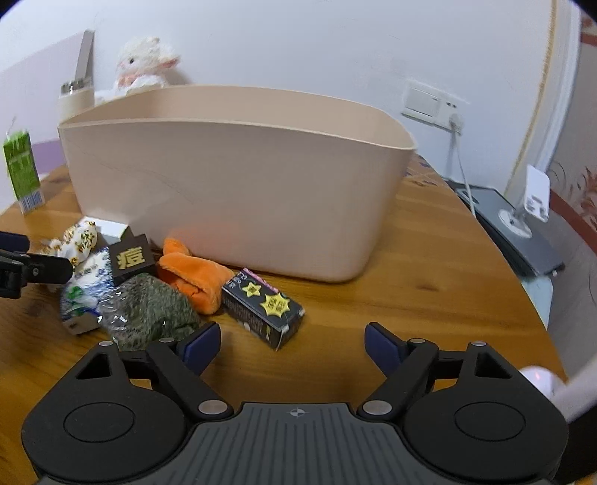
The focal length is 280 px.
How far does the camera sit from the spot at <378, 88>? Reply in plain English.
Looks like 521 mm.
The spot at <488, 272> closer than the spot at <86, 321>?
no
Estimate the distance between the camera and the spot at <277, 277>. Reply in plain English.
The camera is 223 mm from the spot at <277, 277>.
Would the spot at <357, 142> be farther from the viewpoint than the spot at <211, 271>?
no
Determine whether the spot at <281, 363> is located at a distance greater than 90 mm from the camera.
yes
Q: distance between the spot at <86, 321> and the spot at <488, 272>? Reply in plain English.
Roughly 393 mm in a straight line.
